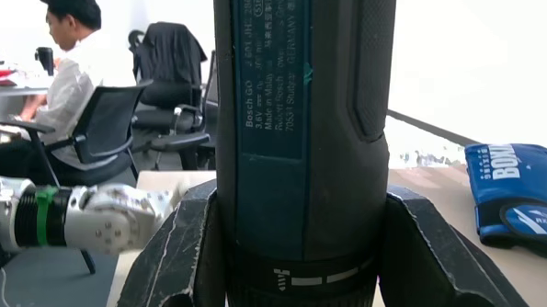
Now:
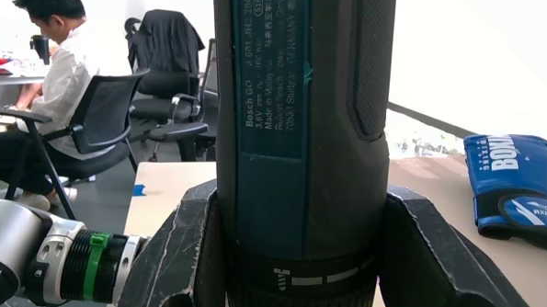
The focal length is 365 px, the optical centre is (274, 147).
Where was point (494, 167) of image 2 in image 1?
[495, 176]
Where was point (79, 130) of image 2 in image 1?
[82, 141]
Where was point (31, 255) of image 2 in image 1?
moved
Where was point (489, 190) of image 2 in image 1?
[491, 199]
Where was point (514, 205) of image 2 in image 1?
[516, 213]
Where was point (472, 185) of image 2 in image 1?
[474, 194]
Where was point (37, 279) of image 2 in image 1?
moved
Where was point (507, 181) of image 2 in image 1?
[509, 190]
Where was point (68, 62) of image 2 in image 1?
[72, 71]
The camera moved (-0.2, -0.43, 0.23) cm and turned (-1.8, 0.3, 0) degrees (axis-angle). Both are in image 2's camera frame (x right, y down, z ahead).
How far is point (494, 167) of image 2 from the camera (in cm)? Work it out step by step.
In image 1: (495, 176)
Lens distortion: small
With the camera's turn undone = (495, 176) rotated by (1.8, -0.3, 0) degrees = (492, 164)
Parallax in y = 164 - 167 = -3 px, too small to triangulate
Estimated depth ~ 62.5 cm
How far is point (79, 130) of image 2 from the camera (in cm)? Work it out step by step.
In image 1: (82, 141)
Lens distortion: small
With the camera's turn undone = (82, 141) rotated by (1.8, -0.3, 0) degrees = (79, 129)
Parallax in y = 129 - 130 = -1 px, too small to triangulate
Estimated depth ~ 147.5 cm
